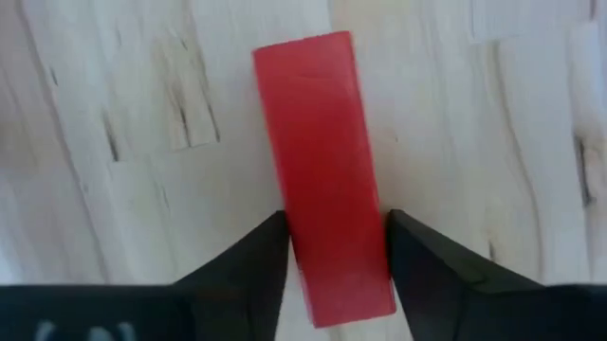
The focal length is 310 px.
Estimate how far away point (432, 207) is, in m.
0.11
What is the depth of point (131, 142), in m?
0.10
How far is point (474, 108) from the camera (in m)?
0.10
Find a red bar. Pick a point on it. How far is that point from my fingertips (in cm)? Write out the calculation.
Where the fingertips would meet: at (338, 225), depth: about 10.9 cm
Red bar: at (322, 170), depth: about 9.2 cm
Forward = object depth - fingertip depth = 9.2 - 10.9 = -1.7 cm
Right of the fingertips: about -0.6 cm
Down from the fingertips: about -1.9 cm
Straight-line distance = sqrt(forward^2 + right^2 + down^2) = sqrt((-1.7)^2 + (-0.6)^2 + (-1.9)^2) = 2.6 cm
